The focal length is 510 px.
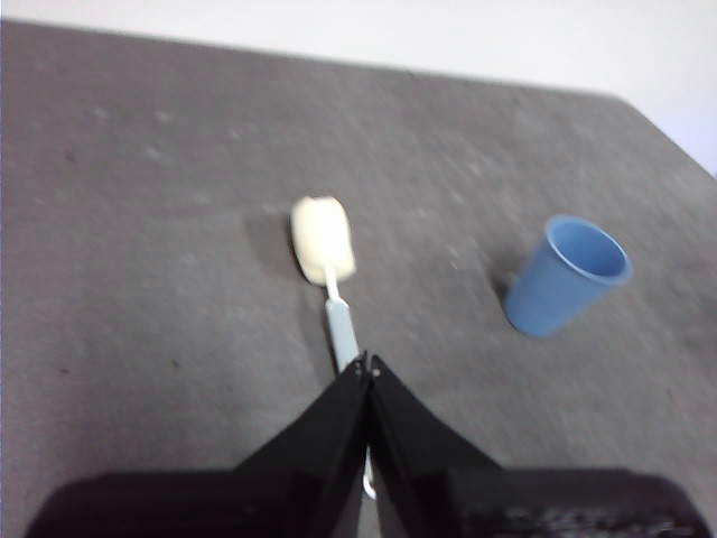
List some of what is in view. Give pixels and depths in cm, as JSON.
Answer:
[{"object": "cup", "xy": [567, 277], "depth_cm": 44.8}]

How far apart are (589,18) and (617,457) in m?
0.783

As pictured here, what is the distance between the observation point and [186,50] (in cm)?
69.2

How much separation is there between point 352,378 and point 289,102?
62.9 centimetres

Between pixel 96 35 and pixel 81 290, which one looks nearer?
pixel 81 290

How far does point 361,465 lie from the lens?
0.115m

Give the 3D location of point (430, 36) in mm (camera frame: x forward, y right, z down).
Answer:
(829, 103, -379)

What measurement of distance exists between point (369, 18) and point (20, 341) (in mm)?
643

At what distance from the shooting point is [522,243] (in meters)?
0.629

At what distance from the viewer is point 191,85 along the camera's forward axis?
0.637 metres

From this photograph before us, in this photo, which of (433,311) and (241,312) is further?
(433,311)

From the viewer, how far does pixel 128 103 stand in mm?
575

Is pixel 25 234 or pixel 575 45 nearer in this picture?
pixel 25 234

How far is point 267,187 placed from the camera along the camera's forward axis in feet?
1.817

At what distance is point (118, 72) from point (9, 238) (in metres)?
0.287

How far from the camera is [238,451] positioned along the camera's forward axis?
0.354 m

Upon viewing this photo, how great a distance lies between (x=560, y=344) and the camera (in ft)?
1.726

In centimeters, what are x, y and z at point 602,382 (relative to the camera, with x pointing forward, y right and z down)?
(50.8, 23.3, 11.2)
